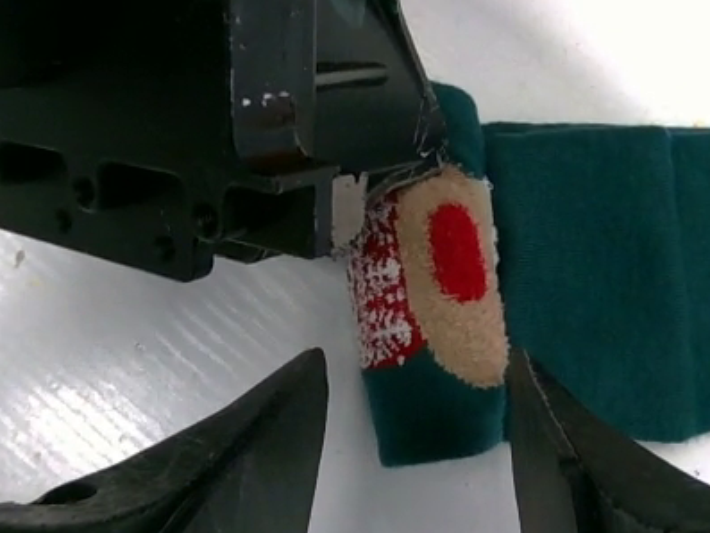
**Question:** Guess how far pixel (269,15) is from the lens. Tell me briefly.
**Answer:** Pixel (269,15) appears at a camera distance of 7.7cm.

**Question:** Guess how far pixel (546,43) is from the lens. Tell me briefly.
**Answer:** Pixel (546,43) appears at a camera distance of 19.6cm.

**Question:** Guess how far pixel (183,140) is from the lens. Tell me briefly.
**Answer:** Pixel (183,140) appears at a camera distance of 8.3cm.

**Question:** Guess how far pixel (355,249) is from the lens. Tell me briefly.
**Answer:** Pixel (355,249) appears at a camera distance of 17.0cm.

**Question:** Guess how far pixel (378,42) is from the lens. Tell me briefly.
**Answer:** Pixel (378,42) appears at a camera distance of 13.8cm.

**Question:** Guess how far pixel (303,117) is from the lens. Tell me briefly.
**Answer:** Pixel (303,117) appears at a camera distance of 8.9cm.

**Question:** Estimate the distance from the camera to pixel (573,201). Tell me briefly.
**Answer:** From the lens, pixel (573,201) is about 18.4cm away.

**Question:** What distance separates pixel (546,43) from pixel (355,249)? Tell me briefly.
**Answer:** Pixel (355,249) lies at a distance from pixel (546,43) of about 8.4cm.

